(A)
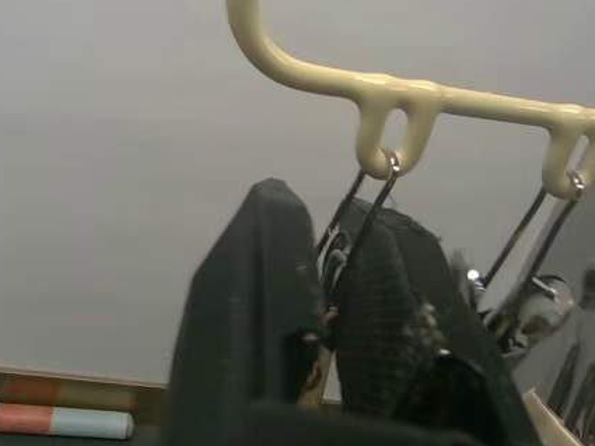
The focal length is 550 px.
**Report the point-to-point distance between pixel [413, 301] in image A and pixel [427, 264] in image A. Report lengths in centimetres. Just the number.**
0.8

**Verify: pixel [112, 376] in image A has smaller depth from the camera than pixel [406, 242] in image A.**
no

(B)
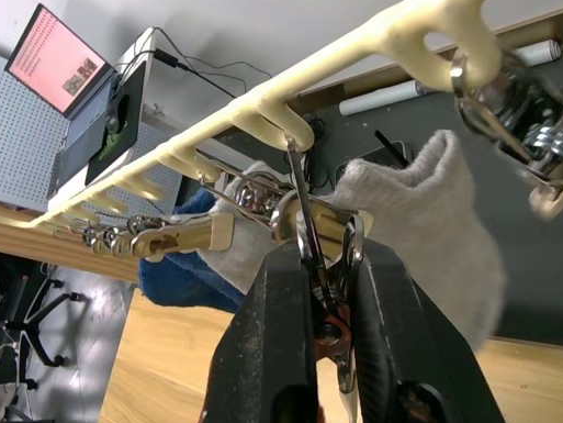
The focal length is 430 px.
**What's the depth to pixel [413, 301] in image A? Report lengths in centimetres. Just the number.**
7.3

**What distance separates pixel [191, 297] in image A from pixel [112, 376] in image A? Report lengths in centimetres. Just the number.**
89.9

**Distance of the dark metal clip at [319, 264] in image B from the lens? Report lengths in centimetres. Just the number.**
8.8

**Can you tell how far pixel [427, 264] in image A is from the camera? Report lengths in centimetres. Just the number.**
7.9

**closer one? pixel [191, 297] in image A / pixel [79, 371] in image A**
pixel [191, 297] in image A

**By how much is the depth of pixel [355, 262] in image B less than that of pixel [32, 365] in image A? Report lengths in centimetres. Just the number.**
78.7

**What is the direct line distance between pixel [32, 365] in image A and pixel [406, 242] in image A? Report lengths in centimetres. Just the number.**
92.8

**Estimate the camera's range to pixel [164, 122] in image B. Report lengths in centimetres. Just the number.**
111.9

